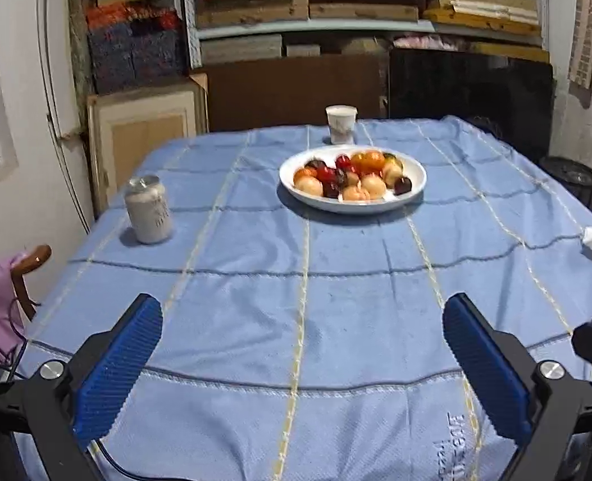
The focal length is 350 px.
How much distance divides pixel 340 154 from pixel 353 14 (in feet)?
3.67

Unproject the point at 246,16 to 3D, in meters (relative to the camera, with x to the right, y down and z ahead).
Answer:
(-0.234, -1.014, 1.328)

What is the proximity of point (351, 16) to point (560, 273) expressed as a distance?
146.9cm

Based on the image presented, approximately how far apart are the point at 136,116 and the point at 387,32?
1.32 m

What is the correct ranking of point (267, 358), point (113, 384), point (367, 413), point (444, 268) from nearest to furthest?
1. point (113, 384)
2. point (367, 413)
3. point (267, 358)
4. point (444, 268)

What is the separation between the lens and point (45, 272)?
128.2 cm

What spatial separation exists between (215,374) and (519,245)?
16.61 inches

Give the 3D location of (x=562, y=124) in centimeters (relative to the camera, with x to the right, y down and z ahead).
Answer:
(152.9, -61.3, 145.6)

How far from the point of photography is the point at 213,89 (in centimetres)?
149.3

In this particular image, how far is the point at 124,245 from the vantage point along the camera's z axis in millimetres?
488

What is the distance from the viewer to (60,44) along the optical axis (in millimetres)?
1179

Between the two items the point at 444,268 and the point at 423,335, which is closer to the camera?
the point at 423,335

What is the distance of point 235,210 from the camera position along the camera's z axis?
1.850 ft

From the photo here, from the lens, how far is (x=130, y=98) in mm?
1462

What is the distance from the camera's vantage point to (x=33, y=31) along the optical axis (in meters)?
0.99

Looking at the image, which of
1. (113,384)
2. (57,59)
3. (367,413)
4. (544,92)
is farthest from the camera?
(544,92)

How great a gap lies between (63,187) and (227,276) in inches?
58.00

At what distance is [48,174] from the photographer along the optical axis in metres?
1.29

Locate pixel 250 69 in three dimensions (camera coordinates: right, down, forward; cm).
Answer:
(-21.8, -78.9, 146.3)

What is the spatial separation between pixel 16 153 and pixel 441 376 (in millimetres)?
1595

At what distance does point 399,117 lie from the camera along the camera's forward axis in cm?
151.0

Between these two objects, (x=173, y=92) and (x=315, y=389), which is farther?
(x=173, y=92)

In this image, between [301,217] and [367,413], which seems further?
[301,217]
